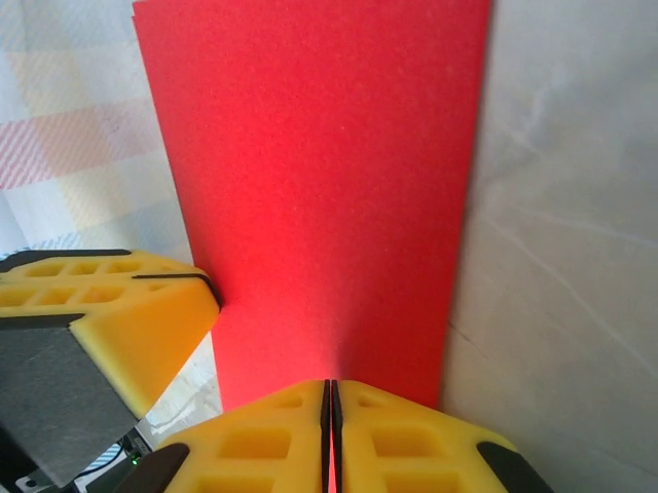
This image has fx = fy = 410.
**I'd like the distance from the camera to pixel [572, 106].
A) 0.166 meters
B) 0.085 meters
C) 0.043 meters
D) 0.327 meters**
C

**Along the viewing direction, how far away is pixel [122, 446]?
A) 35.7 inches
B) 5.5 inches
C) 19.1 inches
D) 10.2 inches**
C

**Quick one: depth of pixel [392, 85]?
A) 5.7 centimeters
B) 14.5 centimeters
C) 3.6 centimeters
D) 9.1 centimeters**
A

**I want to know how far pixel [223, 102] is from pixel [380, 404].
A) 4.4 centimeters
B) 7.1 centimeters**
B

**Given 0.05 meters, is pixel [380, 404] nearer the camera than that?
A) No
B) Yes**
A

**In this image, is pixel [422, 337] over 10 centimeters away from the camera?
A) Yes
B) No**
B

